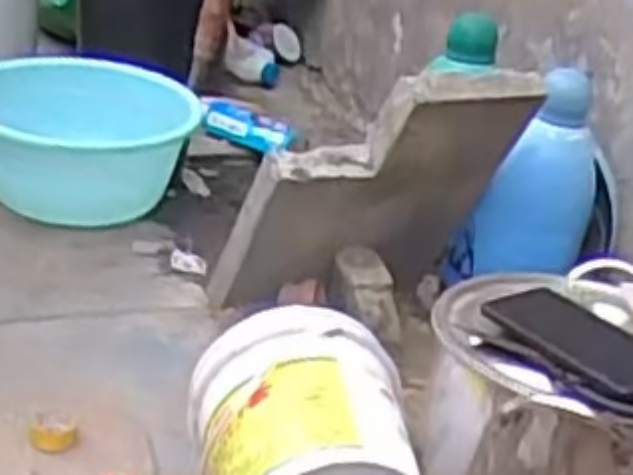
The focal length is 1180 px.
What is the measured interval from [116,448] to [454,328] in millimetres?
394

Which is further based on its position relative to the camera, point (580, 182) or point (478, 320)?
point (580, 182)

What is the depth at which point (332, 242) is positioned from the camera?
143.4cm

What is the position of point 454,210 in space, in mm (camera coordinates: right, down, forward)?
(165, -32, 1454)

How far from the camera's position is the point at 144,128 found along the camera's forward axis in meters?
1.61

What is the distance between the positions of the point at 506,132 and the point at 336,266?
250 mm

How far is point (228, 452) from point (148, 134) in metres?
0.68

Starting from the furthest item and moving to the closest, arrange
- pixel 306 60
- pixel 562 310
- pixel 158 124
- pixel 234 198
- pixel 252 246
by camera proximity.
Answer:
pixel 306 60 > pixel 234 198 > pixel 158 124 > pixel 252 246 > pixel 562 310

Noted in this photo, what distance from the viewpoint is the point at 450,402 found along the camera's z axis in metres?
1.08

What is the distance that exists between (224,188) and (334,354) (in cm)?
81.6

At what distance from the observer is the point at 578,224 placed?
4.865 feet

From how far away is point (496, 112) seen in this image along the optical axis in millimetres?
1332

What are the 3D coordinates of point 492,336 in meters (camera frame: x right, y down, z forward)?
(0.145, 0.083, 0.995)

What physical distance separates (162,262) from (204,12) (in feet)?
1.24

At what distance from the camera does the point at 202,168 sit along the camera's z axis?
1.85 meters

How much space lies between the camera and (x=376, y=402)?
1062mm

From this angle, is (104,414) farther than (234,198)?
No

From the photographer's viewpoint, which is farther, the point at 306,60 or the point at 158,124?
the point at 306,60

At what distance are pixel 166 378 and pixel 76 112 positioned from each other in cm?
40.9

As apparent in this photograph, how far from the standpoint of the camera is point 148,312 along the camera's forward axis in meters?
1.47

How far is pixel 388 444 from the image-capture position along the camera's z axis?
3.330 ft

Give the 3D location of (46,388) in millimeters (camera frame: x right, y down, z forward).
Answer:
(-295, 165, 1268)

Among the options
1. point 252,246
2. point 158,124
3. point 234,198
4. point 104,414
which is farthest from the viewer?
point 234,198
